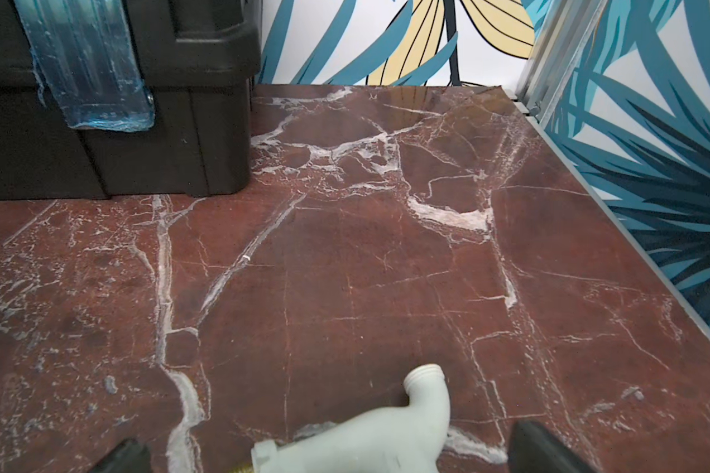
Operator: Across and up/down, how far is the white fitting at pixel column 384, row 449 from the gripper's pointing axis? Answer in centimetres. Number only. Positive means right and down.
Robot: [+2.2, +5.9]
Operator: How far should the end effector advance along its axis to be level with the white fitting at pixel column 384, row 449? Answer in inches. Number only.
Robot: 1.5
